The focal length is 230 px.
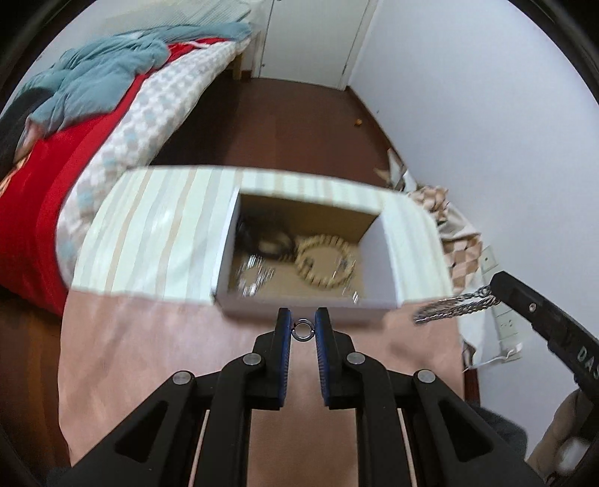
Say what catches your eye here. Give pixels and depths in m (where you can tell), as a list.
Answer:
- small silver ring (301, 330)
- chain (455, 304)
- open white cardboard box (300, 305): 0.192 m
- beige beaded bracelet (325, 265)
- bed (94, 124)
- dark bracelet (271, 244)

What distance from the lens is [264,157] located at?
1.048m

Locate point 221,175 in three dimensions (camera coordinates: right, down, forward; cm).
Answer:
(-12.8, -12.5, 33.4)

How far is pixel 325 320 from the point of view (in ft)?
0.342

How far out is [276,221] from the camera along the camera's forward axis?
279 mm

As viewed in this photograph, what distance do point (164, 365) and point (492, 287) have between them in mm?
302

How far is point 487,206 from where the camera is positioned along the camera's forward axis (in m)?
0.647

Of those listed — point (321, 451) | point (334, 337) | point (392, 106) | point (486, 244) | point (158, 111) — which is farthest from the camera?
point (392, 106)

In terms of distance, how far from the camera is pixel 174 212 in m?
0.282

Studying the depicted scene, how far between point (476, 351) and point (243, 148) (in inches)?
51.60

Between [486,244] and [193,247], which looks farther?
[486,244]

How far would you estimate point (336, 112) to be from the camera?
1.513 metres

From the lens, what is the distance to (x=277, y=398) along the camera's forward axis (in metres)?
0.061

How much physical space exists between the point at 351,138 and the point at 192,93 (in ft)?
3.562

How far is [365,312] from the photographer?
8.75 inches

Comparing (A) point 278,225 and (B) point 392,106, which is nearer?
(A) point 278,225

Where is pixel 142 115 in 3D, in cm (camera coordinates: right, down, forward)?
(-36.7, -31.9, 36.2)

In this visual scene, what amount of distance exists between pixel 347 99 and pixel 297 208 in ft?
6.776
